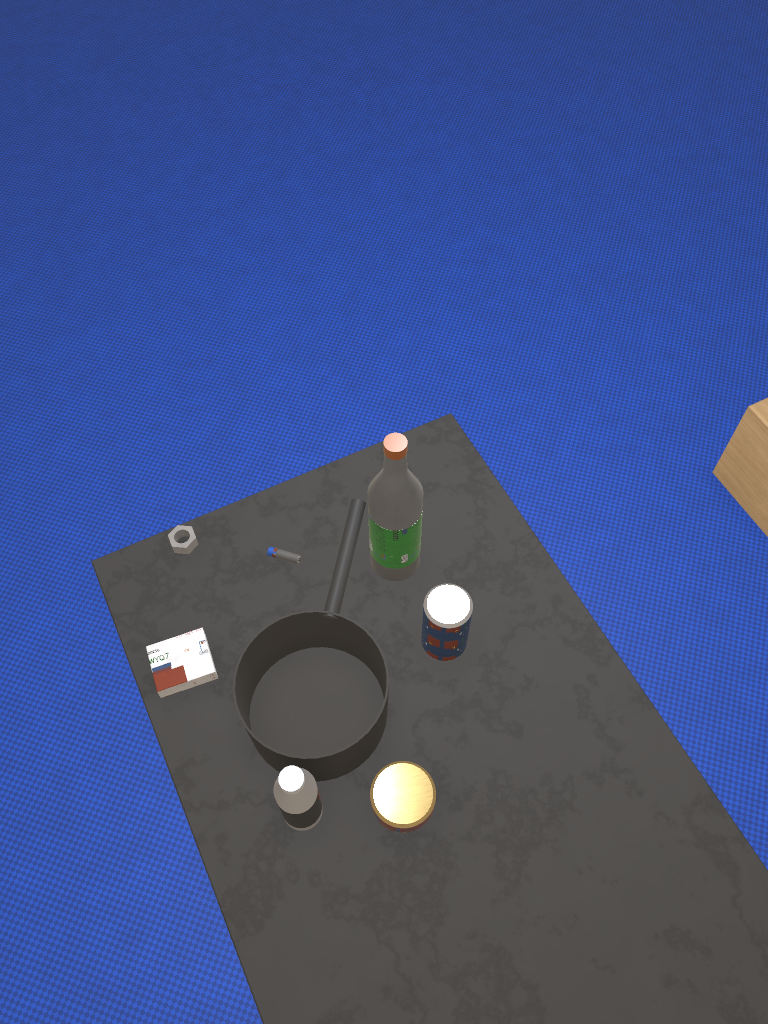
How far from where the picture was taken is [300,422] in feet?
7.87

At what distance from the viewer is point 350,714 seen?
1.21 metres

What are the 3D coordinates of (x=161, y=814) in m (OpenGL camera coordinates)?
(-0.470, -0.639, -1.850)

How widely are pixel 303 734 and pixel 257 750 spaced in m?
0.07

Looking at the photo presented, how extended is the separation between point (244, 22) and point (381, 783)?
10.807 feet

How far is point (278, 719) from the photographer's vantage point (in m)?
1.21

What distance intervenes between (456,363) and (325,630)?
56.89 inches

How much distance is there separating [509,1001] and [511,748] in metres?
0.30

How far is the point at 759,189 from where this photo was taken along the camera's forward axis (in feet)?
9.49

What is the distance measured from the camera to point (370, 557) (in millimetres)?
1329

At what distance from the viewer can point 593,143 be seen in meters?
3.03

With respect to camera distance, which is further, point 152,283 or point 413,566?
point 152,283

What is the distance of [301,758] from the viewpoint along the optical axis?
1.07 meters

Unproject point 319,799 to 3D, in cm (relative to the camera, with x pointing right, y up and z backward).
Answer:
(-8.1, -36.0, -109.7)

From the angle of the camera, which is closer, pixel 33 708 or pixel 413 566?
pixel 413 566

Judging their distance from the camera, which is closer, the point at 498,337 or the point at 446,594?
the point at 446,594

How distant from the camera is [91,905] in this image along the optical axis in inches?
69.19
